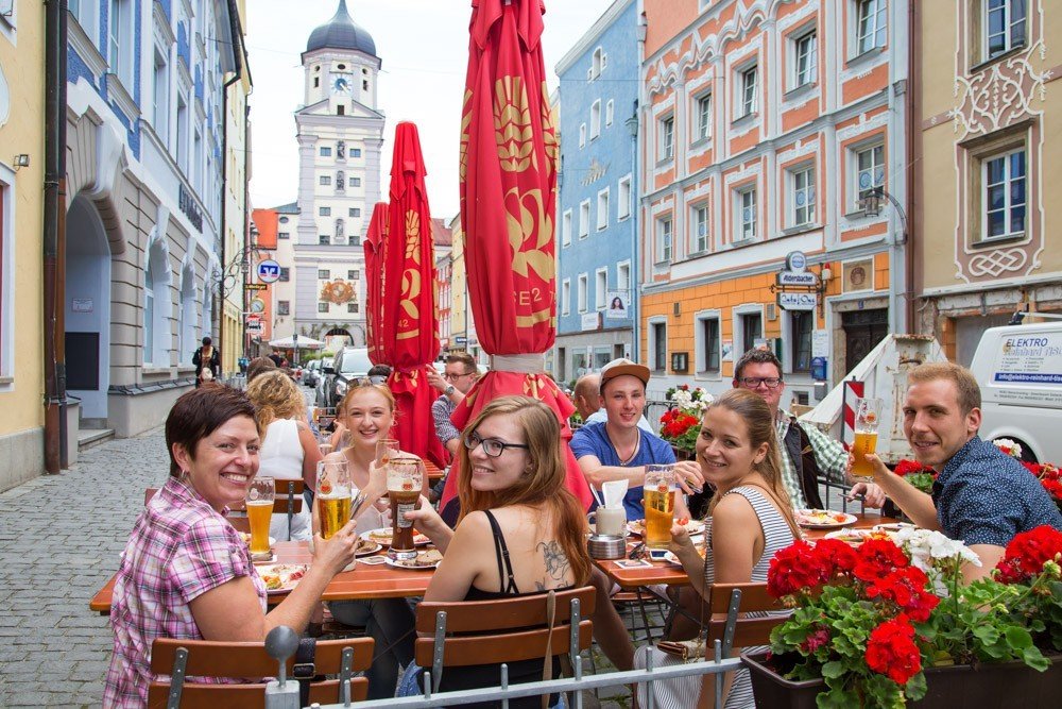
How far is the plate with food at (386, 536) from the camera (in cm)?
385.4
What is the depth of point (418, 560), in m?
3.336
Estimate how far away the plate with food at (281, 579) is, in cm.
310.7
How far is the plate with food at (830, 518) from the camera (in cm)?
427.0
